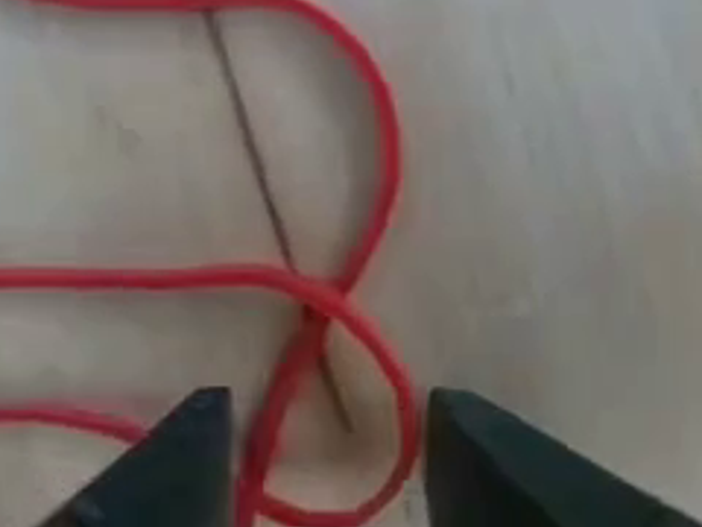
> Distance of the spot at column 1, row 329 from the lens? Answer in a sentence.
The camera sees the spot at column 1, row 329 at a depth of 9.0 centimeters.
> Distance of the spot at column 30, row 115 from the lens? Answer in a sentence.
The camera sees the spot at column 30, row 115 at a depth of 8.9 centimeters.
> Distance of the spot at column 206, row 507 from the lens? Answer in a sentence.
The camera sees the spot at column 206, row 507 at a depth of 7.8 centimeters.
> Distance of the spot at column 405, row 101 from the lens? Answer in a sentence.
The camera sees the spot at column 405, row 101 at a depth of 8.3 centimeters.
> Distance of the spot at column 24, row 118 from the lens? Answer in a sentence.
The camera sees the spot at column 24, row 118 at a depth of 8.9 centimeters.
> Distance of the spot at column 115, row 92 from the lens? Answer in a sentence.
The camera sees the spot at column 115, row 92 at a depth of 8.8 centimeters.
